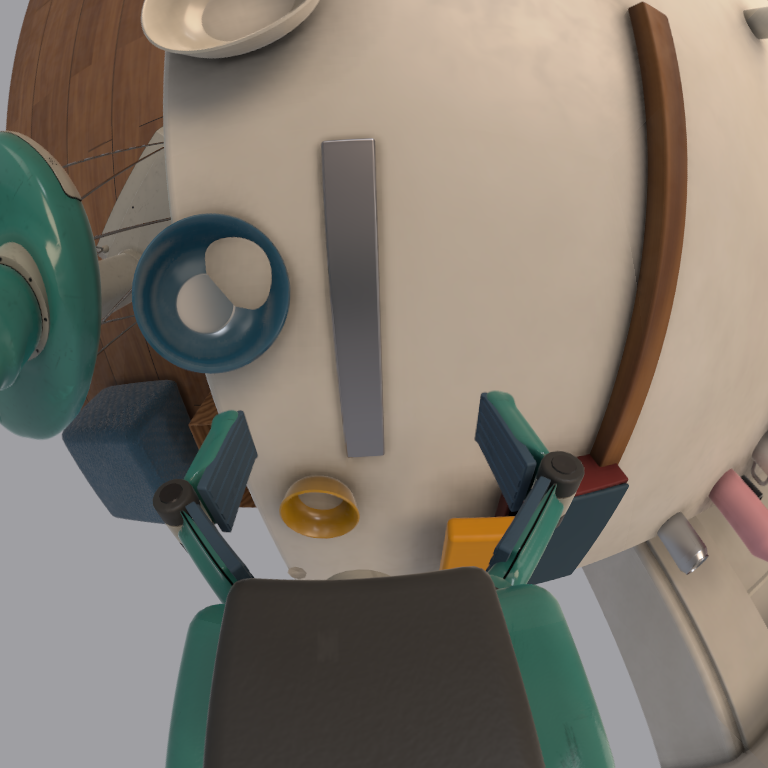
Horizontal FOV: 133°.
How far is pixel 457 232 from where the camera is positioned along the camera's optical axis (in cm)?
18.0

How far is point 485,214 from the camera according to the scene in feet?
0.574

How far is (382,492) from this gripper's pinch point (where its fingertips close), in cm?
16.7

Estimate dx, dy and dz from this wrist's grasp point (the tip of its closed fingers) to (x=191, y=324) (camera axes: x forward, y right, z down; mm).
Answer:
(39, -108, -53)

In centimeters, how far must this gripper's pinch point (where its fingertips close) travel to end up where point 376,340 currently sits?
8.4

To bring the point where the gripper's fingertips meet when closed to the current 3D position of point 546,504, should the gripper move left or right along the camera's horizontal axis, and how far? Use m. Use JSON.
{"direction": "right", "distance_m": 0.053}

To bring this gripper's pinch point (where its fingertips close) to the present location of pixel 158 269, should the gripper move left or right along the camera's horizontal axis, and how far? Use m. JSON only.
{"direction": "left", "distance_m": 0.120}

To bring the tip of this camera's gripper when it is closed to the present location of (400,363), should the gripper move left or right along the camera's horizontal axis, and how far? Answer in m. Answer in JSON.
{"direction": "right", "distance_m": 0.019}

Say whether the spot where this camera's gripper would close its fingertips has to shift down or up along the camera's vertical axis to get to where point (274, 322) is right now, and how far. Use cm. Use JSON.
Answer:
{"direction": "up", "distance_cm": 5.2}

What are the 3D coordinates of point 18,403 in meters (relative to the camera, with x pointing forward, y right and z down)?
(0.299, -0.597, 0.032)

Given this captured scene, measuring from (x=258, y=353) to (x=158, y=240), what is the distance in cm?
8.4

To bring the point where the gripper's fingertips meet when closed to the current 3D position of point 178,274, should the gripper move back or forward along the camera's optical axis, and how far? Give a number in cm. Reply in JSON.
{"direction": "forward", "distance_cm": 3.0}

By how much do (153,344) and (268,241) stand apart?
0.087m

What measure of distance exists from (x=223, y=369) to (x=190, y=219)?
8.5 cm

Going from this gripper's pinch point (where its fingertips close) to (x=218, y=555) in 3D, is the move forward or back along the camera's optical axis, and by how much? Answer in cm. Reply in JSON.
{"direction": "back", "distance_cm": 6.7}

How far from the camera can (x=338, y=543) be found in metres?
0.319

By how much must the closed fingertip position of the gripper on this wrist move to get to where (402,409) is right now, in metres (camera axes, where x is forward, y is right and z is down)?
(0.104, 0.022, 0.002)

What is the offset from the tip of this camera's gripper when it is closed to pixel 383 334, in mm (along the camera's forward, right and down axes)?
(75, 8, -49)

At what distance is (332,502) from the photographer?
285mm

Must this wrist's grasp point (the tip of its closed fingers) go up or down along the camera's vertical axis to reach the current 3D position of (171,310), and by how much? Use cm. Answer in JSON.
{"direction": "up", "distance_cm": 6.0}
